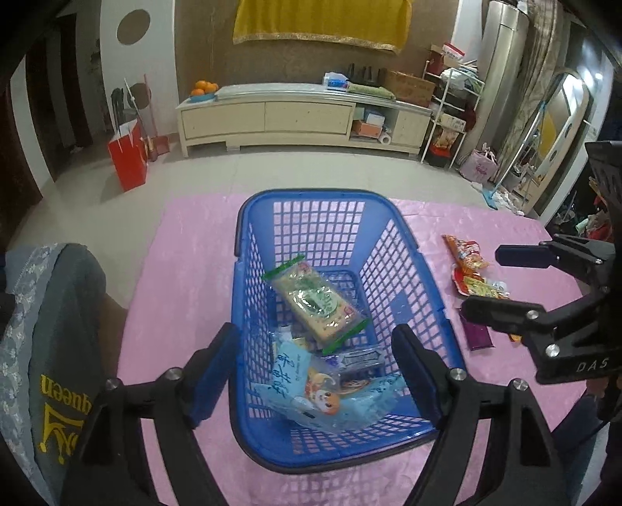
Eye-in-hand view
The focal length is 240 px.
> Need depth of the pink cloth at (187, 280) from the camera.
Approximately 12.3 inches.
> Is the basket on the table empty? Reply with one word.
No
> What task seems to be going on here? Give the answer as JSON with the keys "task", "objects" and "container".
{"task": "moving packaged items into or out of a container", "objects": "packaged items", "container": "blue plastic basket"}
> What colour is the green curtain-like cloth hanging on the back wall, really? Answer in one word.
Yellow
